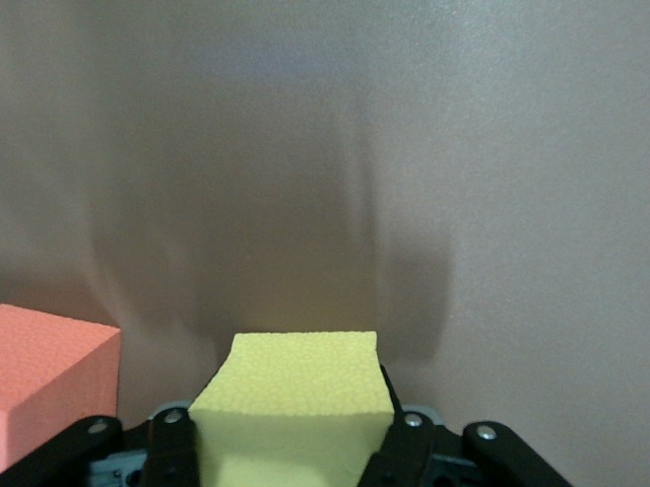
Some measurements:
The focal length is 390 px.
Hey, which is nearer the camera, the yellow block located at (295,391) or the surface at (404,135)?

the yellow block located at (295,391)

please estimate depth for the surface at (424,302)

6.1 in

What's the camera's distance to the surface at (393,186)?

5.8 in

The surface at (216,349) nearer to the lens than the surface at (501,441)?

no

